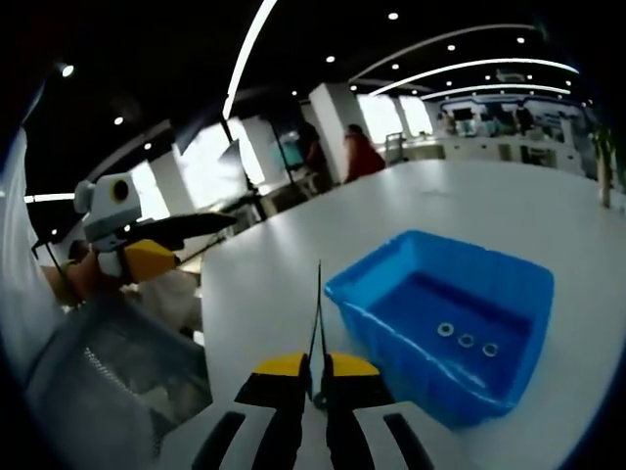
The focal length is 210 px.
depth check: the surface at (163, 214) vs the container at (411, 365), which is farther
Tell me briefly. Looks like the surface at (163, 214).
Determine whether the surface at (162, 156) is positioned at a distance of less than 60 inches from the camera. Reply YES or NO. NO
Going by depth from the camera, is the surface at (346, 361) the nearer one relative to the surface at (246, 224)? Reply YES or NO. YES
